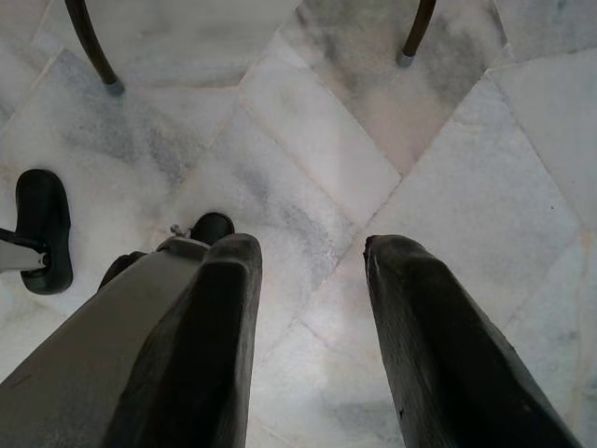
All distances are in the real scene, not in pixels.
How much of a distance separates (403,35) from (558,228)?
1.459ft

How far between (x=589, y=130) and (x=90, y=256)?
0.899m

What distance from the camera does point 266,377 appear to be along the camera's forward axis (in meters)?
0.665

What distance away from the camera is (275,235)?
0.638 metres

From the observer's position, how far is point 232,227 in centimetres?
62.4

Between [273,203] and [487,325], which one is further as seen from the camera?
[273,203]

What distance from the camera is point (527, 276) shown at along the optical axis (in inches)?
27.02

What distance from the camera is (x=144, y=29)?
593 mm

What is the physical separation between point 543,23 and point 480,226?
1.200 ft

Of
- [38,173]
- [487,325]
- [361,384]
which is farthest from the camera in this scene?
[361,384]

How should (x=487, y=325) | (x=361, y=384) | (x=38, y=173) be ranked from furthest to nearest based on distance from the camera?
(x=361, y=384), (x=38, y=173), (x=487, y=325)

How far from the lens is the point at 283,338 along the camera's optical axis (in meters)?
0.659

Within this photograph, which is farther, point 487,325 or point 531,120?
point 531,120

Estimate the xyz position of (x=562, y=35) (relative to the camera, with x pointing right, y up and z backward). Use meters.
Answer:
(0.465, 0.327, -0.652)

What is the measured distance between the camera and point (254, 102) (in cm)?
61.9

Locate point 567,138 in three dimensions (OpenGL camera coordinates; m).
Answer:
(0.486, 0.151, -0.669)

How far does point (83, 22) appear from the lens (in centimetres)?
46.6

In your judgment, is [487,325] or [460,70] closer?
[487,325]

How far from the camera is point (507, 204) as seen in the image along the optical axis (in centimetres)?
66.9

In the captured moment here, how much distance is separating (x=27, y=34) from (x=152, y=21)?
188mm

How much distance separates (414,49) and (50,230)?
64.0 cm

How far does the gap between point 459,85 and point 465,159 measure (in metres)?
0.127

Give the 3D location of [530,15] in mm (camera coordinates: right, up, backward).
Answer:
(402, 357, -642)
